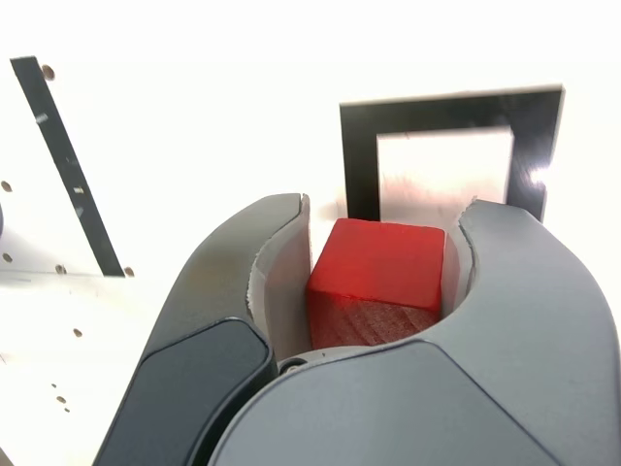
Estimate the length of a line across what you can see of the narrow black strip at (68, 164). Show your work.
Real span ~ 14.8 cm
Endpoints: (23, 57), (116, 276)
Span in the image = sqrt((116 - 23)**2 + (276 - 57)**2) = 238 px
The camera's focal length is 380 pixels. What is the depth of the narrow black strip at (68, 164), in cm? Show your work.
Depth = focal length * real span / span in the image = 380 * 14.8 / 238 = 23.6 cm
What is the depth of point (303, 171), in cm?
20.5
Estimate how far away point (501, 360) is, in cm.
5.8
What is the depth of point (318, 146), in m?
0.20
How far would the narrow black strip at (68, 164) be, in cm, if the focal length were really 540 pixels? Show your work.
Depth = focal length * real span / span in the image = 540 * 14.8 / 238 = 33.6 cm
